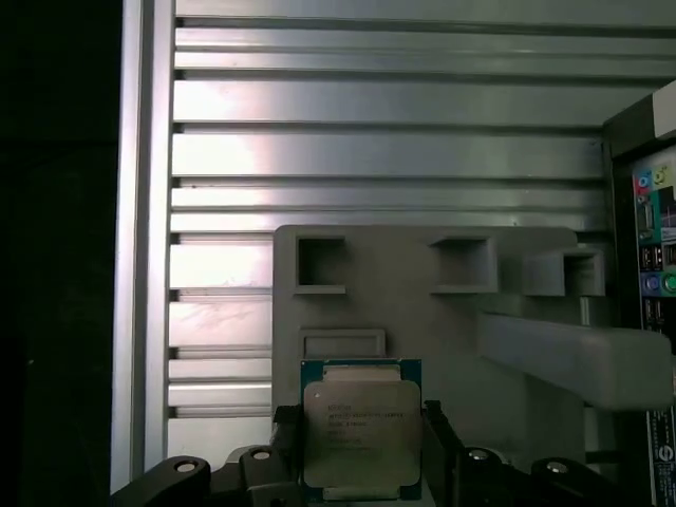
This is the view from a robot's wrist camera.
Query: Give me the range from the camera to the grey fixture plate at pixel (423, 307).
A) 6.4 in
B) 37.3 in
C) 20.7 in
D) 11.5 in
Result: D
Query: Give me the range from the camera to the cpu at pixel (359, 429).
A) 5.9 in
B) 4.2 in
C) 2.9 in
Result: A
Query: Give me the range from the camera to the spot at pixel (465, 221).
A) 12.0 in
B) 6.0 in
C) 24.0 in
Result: A
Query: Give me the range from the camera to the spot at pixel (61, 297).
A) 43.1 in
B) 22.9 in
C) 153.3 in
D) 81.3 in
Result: A
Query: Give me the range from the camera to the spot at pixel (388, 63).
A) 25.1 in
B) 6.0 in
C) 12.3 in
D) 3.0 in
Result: C
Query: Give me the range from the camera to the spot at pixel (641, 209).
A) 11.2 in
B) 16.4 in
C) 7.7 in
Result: A
